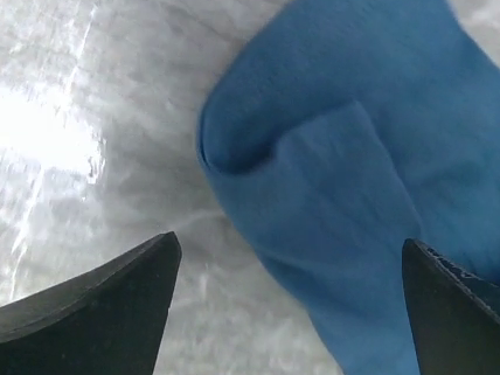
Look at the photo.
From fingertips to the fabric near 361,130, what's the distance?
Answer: 1.9 inches
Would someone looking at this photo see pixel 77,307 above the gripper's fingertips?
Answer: no
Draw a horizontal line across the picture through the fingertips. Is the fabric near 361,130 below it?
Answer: no
